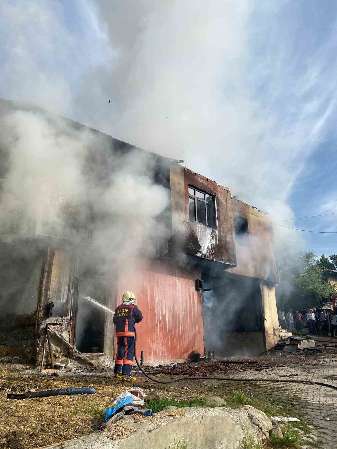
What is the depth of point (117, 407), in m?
2.945
